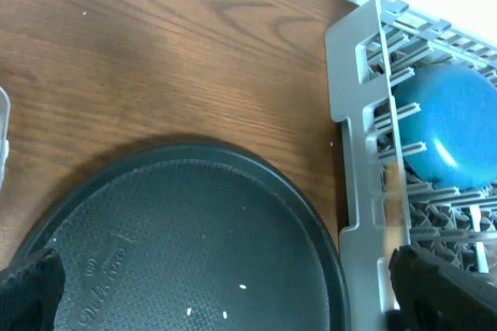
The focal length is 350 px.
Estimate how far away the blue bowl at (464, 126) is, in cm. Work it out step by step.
Physical span ≈ 17.3 cm
Edges: (447, 66), (465, 188)
Span in the image = sqrt((465 - 447)^2 + (188 - 66)^2) = 123 px
Depth = focal length * physical span / span in the image = 350 * 17.3 / 123 = 49.2 cm
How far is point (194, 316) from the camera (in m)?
0.35
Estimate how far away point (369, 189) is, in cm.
42.5
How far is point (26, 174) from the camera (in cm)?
32.0
